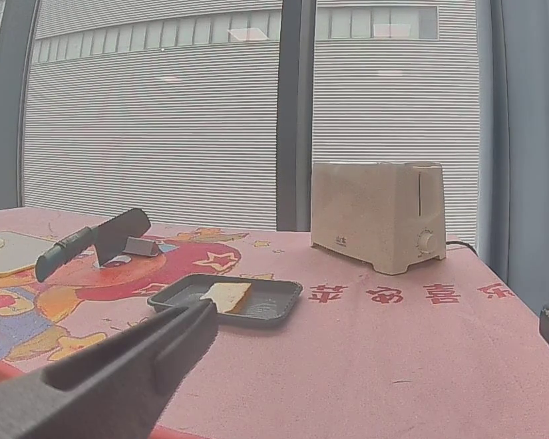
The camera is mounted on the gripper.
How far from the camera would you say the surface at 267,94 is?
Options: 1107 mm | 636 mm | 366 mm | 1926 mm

1107 mm

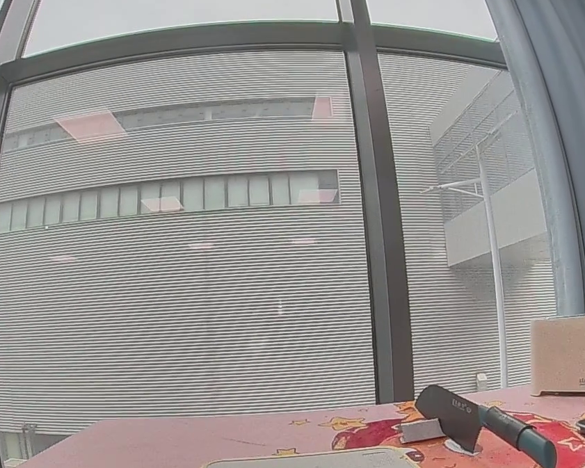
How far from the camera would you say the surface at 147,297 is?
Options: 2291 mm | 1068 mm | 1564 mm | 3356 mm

1068 mm

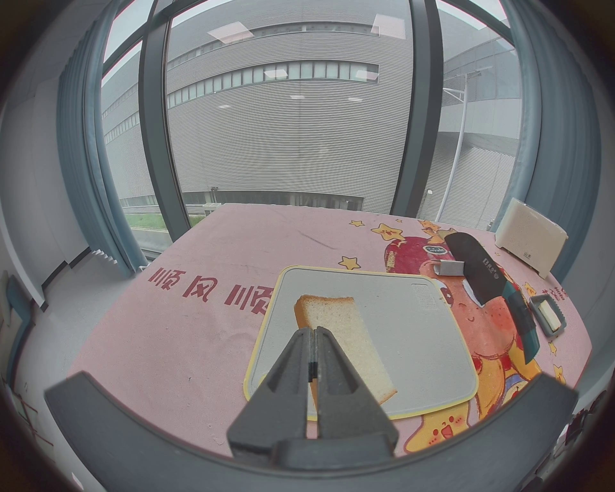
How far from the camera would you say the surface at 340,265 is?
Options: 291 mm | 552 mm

291 mm

